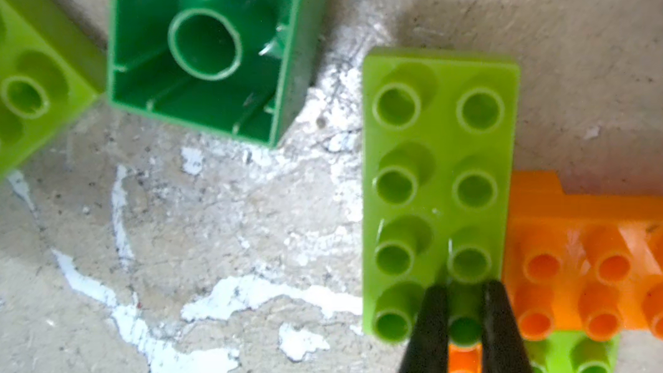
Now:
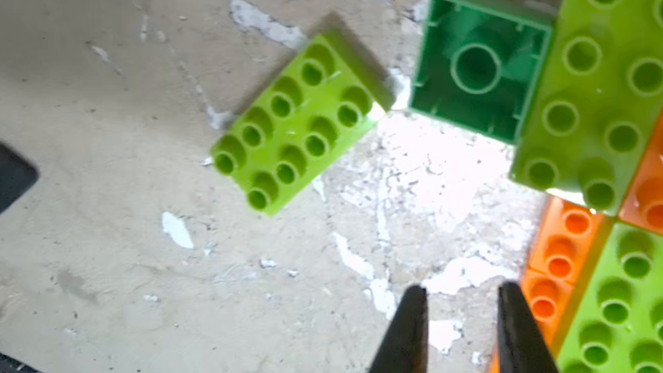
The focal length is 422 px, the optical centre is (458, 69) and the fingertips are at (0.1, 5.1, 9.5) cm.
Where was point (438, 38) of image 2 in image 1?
[151, 0]
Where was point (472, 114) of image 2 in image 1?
[213, 107]
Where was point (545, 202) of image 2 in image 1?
[336, 210]
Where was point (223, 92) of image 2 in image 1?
out of view
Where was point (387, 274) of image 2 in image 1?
[135, 299]
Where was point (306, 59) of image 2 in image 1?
out of view
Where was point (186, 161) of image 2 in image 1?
out of view
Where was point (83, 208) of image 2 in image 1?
out of view
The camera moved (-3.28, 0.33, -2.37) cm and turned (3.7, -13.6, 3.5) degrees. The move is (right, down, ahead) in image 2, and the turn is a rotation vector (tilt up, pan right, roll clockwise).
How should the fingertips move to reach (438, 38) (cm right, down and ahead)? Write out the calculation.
Same point in image 1: (151, 0)
Lens distortion: small
With the camera's turn undone = (151, 0) rotated by (-3.7, 13.6, -3.5) degrees = (283, 48)
Shift in x = 283 − 438 = -155 px
Pixels from centre = 283 − 458 = -175 px
Depth = (focal length × move right − pixels from centre × move ahead) ÷ shift = (422 × (-3.28) − (-175) × (-2.37)) ÷ (-155) = (-1384.16 − 414.75) ÷ (-155) = -1798.91 ÷ (-155) = 11.6 cm
Right of the camera = (x − centre x) × depth ÷ focal length = (438 − 458) × 11.6 ÷ 422 = -0.5 cm
Down from the camera = (y − centre y) × depth ÷ focal length = (38 − 69) × 11.6 ÷ 422 = -0.9 cm
From the fingertips = (right, down, depth) − fingertips = (-0.5, -0.9, 11.6) − (0.1, 5.1, 9.5) = (-0.6, -6.0, 2.1) cm
Between the fingers? no
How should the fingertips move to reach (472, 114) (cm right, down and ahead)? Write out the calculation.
Same point in image 1: (213, 107)
Lens distortion: small
With the camera's turn undone = (213, 107) rotated by (-3.7, 13.6, -3.5) degrees = (334, 140)
Shift in x = 334 − 472 = -138 px
Pixels from centre = 334 − 458 = -124 px
Depth = (focal length × move right − pixels from centre × move ahead) ÷ shift = (422 × (-3.28) − (-124) × (-2.37)) ÷ (-138) = (-1384.16 − 293.88) ÷ (-138) = -1678.04 ÷ (-138) = 12.2 cm
Right of the camera = (x − centre x) × depth ÷ focal length = (472 − 458) × 12.2 ÷ 422 = 0.4 cm
Down from the camera = (y − centre y) × depth ÷ focal length = (114 − 69) × 12.2 ÷ 422 = 1.3 cm
From the fingertips = (right, down, depth) − fingertips = (0.4, 1.3, 12.2) − (0.1, 5.1, 9.5) = (0.3, -3.8, 2.7) cm
Between the fingers? no
